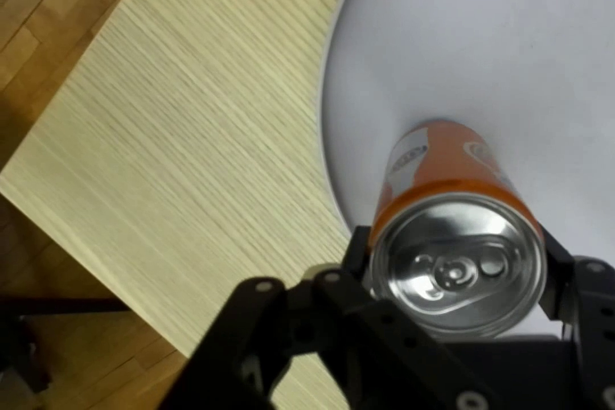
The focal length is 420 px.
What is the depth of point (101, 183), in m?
0.26
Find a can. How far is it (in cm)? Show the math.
Position in the image: (459, 257)
Edges: (371, 230), (540, 230)
Size in pixels = 540 - 371 = 169 px
Physical size ≈ 5.4 cm
Distance = focal length · physical size / size in pixels = 420 · 5.4 / 169 = 13.4 cm
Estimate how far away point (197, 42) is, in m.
0.22
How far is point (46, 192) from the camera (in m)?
0.27
